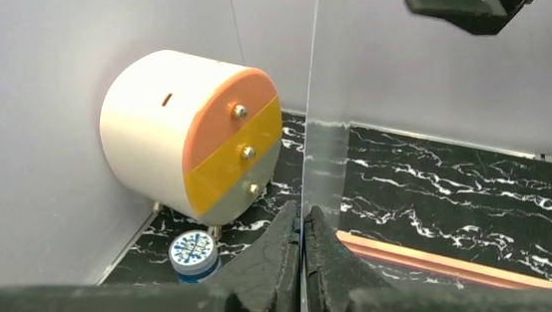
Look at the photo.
Relative to the camera, pixel (497, 102) is deeper than pixel (36, 241) by 23.4 centimetres.
A string stretched from pixel (214, 249) to pixel (471, 282) would measure 37.1 centimetres.
Relative to the camera, pixel (284, 181) sits at a depth of 79.7 centimetres.
